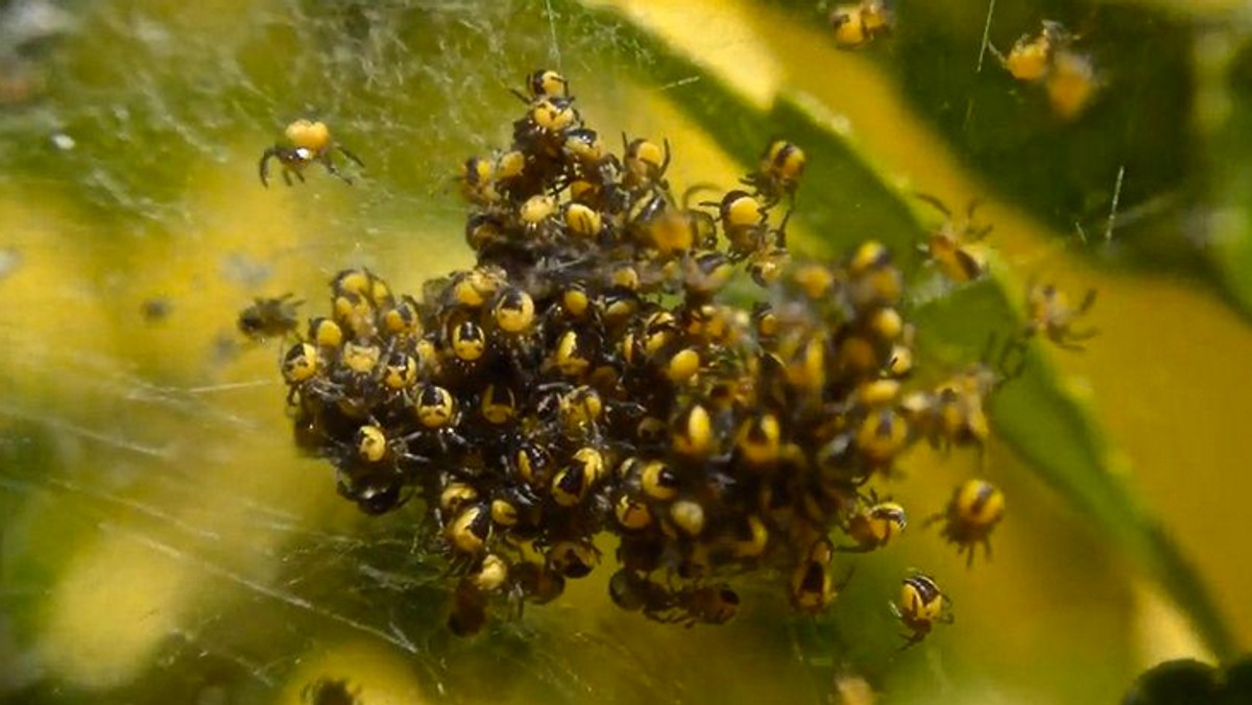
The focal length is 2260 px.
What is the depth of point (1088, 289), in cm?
6.6
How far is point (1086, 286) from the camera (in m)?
0.066
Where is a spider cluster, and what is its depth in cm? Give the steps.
Location: (627, 387)
Endpoints: (296, 342), (983, 432)
Span in the image = √((983 - 296)² + (432 - 342)²) = 693 px
True span ≈ 1.8 cm
Distance from the camera = focal length × true span / span in the image = 2260 × 1.8 / 693 = 5.9 cm
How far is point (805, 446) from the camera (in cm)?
5.9
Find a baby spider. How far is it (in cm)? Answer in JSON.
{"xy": [305, 151], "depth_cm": 6.7}
